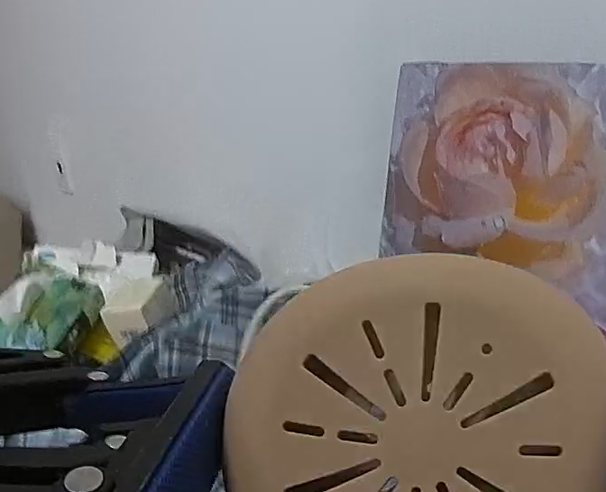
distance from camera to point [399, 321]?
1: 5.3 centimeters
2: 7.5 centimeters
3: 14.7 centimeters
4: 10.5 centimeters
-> 4
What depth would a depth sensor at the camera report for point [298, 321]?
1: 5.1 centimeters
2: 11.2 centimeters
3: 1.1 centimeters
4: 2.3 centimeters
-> 2
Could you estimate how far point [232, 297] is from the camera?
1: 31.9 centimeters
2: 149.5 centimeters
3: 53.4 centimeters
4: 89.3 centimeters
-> 3
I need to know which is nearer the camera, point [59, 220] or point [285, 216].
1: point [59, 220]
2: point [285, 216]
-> 2
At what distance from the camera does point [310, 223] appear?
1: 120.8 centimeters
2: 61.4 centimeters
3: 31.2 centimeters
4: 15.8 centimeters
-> 2
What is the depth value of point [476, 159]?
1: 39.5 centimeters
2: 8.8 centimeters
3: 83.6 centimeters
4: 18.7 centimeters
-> 1
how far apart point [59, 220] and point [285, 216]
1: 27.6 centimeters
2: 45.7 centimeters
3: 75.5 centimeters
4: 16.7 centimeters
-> 3
